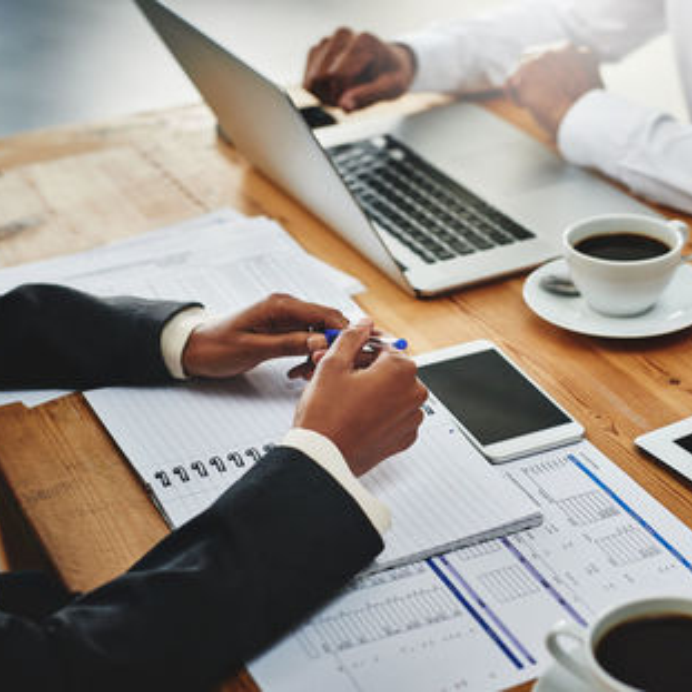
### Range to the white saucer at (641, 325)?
1.105 m.

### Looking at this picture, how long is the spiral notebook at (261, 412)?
0.273 m.

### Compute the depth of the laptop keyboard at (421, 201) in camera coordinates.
1.279 m.

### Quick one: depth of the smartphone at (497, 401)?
1.033 m.

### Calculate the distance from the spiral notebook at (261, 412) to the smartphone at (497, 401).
0.146 m.

